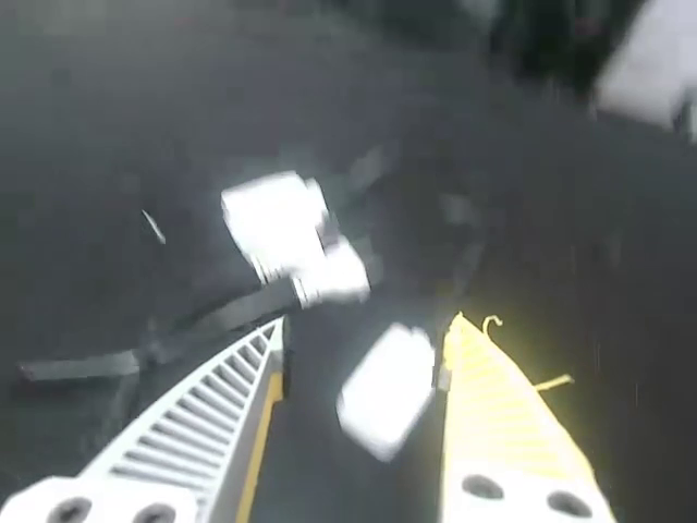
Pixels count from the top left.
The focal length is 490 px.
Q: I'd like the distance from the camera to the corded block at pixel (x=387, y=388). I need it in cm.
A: Somewhere near 24.3cm.
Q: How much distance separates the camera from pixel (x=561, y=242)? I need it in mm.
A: Roughly 326mm from the viewpoint.
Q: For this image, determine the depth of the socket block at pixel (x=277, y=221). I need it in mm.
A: 294mm from the camera.
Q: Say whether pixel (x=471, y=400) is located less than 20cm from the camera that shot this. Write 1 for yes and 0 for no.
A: 1
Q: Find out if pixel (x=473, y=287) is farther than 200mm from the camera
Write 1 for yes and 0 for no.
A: 1
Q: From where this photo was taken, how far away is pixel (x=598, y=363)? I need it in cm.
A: It's roughly 27.3cm from the lens.
